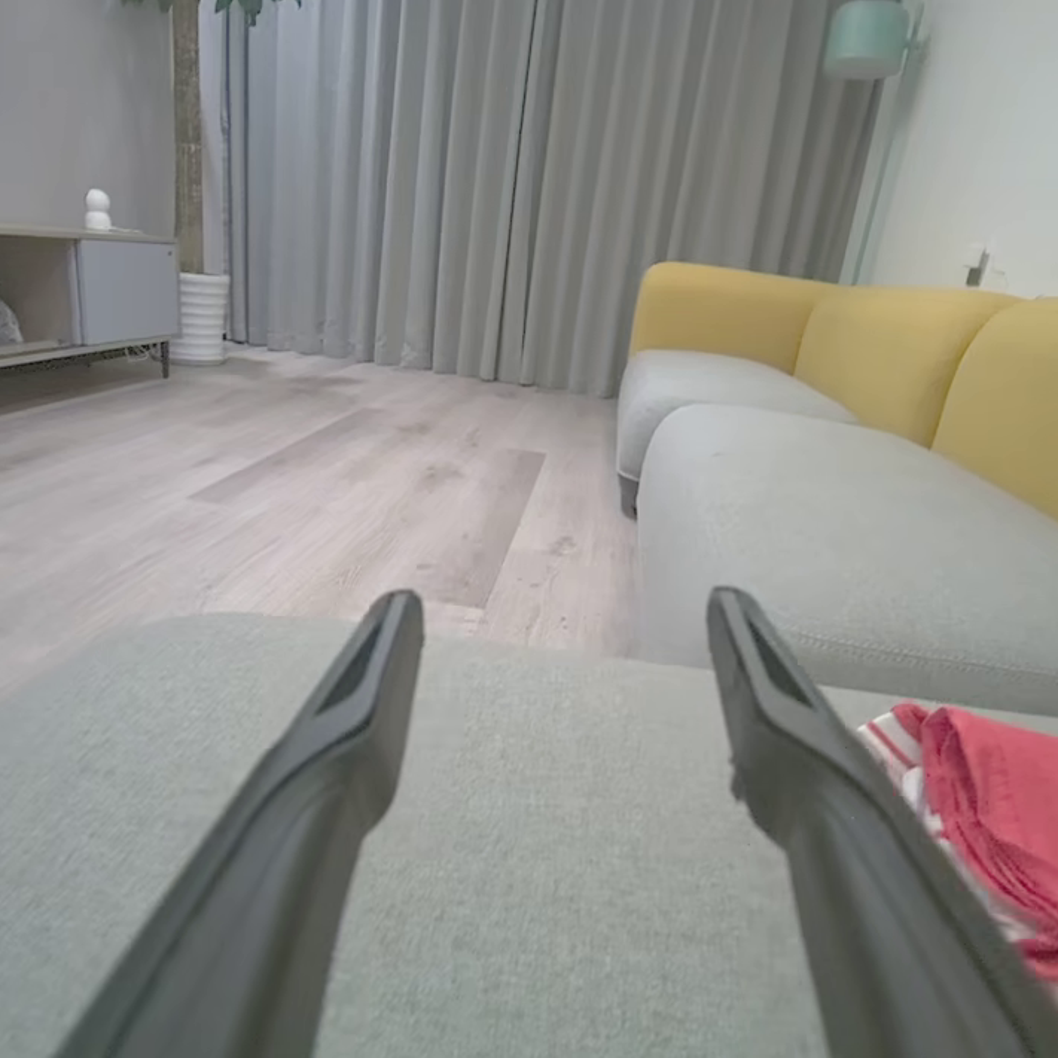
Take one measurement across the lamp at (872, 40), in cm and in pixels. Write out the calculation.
Real size ≈ 29.6 cm
Opposite edges: (828, 37), (909, 43)
Size in the image = √((909 − 828)² + (43 − 37)²) = 81 px
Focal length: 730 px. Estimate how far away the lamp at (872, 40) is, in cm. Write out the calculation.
Depth = focal length × real size / size in the image = 730 × 29.6 / 81 = 266.8 cm
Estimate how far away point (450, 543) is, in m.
1.551
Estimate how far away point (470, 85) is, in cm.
322.3
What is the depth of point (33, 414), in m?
2.012
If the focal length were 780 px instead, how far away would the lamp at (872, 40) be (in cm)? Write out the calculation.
Depth = focal length × real size / size in the image = 780 × 29.6 / 81 = 285.0 cm
